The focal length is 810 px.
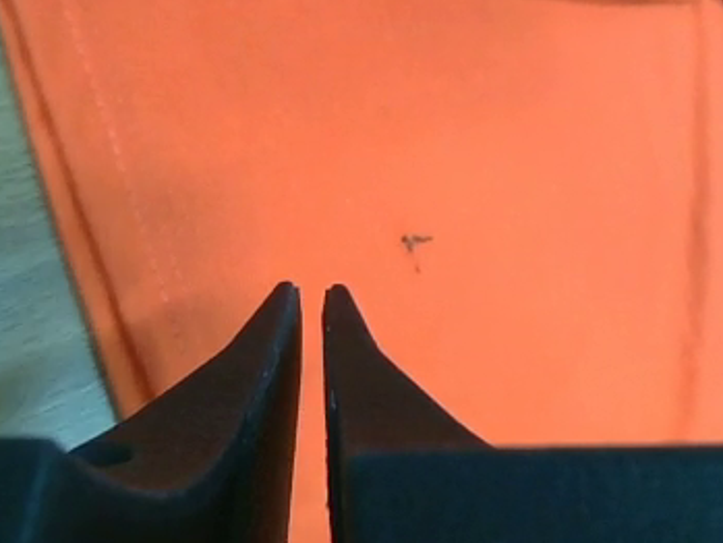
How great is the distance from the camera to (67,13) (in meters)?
0.169

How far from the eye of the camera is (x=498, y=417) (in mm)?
266

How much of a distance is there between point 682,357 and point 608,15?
0.151 m

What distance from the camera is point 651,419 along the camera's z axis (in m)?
0.335

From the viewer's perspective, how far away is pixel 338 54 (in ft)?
0.744

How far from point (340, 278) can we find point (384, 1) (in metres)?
0.088

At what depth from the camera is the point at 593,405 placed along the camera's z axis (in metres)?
0.305

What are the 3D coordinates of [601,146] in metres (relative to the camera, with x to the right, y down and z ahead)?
(0.097, -0.051, 0.326)

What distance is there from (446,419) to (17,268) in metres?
0.111

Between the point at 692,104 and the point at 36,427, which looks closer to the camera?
the point at 36,427

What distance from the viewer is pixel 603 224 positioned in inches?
12.61

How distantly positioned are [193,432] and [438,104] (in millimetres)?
192

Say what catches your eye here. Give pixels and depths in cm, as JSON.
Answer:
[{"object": "shirt", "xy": [504, 108], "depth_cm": 28.1}]

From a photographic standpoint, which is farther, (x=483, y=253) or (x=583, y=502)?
(x=483, y=253)

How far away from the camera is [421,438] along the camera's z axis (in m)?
0.082

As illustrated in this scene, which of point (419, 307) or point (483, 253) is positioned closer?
point (419, 307)

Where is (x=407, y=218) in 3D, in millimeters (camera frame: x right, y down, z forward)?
(14, -16, 242)

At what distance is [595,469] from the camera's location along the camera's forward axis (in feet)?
0.112
